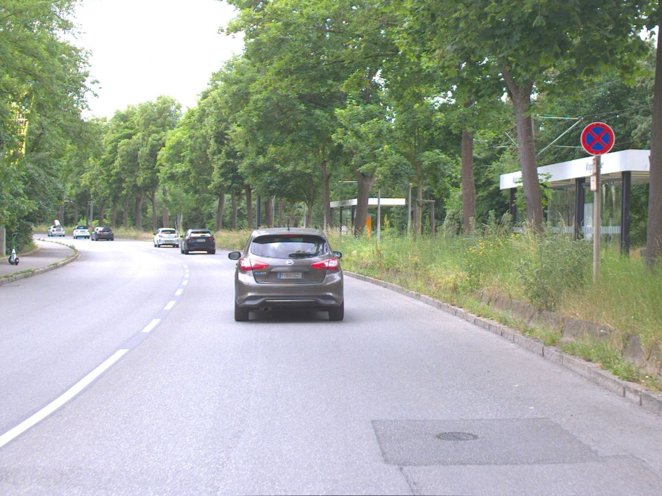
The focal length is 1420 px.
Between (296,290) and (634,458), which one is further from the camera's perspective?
(296,290)

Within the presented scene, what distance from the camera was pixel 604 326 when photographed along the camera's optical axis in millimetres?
16910

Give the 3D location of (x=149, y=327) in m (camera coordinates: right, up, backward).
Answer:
(-2.82, -1.23, -22.04)

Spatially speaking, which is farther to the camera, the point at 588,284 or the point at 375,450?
the point at 588,284

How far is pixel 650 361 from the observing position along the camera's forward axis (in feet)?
45.2

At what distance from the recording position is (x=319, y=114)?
55210 millimetres

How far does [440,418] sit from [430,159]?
30.6 m

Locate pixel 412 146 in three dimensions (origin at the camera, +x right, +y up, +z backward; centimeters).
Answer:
(256, 317, -4457)

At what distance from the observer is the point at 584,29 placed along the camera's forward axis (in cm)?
1642

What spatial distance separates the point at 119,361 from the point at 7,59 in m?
23.9

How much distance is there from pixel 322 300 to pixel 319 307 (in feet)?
0.42

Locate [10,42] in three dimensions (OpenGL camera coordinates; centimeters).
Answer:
(-961, 613, -4258)

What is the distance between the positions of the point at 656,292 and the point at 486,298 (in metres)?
8.25

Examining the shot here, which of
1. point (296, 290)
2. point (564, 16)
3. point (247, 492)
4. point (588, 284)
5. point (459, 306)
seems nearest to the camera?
point (247, 492)

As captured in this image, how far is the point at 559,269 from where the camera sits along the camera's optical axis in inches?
782

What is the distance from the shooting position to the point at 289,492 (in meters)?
8.41

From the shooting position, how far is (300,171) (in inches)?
2828

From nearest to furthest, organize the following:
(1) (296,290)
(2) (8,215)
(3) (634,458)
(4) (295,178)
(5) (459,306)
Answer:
(3) (634,458) < (1) (296,290) < (5) (459,306) < (2) (8,215) < (4) (295,178)

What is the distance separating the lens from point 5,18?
41.7 meters

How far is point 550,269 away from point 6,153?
81.0ft

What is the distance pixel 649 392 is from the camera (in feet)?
40.3

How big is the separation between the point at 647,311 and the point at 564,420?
3.55 meters
